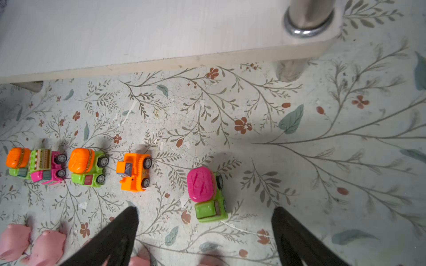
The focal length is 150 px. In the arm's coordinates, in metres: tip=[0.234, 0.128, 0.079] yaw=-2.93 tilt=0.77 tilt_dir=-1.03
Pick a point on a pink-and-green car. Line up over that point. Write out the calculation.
Pink-and-green car: at (204, 190)
Going straight down, the gripper lands at: (220, 199)
Error right in the picture: about -0.011 m
Error up in the picture: about 0.009 m
Picture right, in the arm's axes = (cos(yaw), sin(yaw)) = (cos(-2.93), sin(-2.93)) = (-0.978, -0.210)
Picture up, in the arm's axes = (-sin(yaw), cos(yaw)) = (0.210, -0.978)
Move = error right * picture right + error up * picture up = -0.011 * (-0.978, -0.210) + 0.009 * (0.210, -0.978) = (0.013, -0.006) m
Target = tip + move = (0.234, 0.128) + (0.013, -0.006) = (0.247, 0.122) m
Length of the move = sqrt(0.013^2 + (-0.006)^2) = 0.014 m
Lined up to begin with (within 0.02 m)? 0.014 < 0.02, so yes
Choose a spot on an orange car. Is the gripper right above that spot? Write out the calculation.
Orange car: at (133, 171)
Going straight down, the gripper lands at: (220, 199)
Error right in the picture: about -0.103 m
Error up in the picture: about 0.024 m
Picture right, in the arm's axes = (cos(yaw), sin(yaw)) = (cos(-2.93), sin(-2.93)) = (-0.978, -0.210)
Picture up, in the arm's axes = (-sin(yaw), cos(yaw)) = (0.210, -0.978)
Move = error right * picture right + error up * picture up = -0.103 * (-0.978, -0.210) + 0.024 * (0.210, -0.978) = (0.106, -0.002) m
Target = tip + move = (0.234, 0.128) + (0.106, -0.002) = (0.340, 0.126) m
Length of the move = sqrt(0.106^2 + (-0.002)^2) = 0.106 m
Lined up (within 0.02 m)? 0.106 >= 0.02, so no
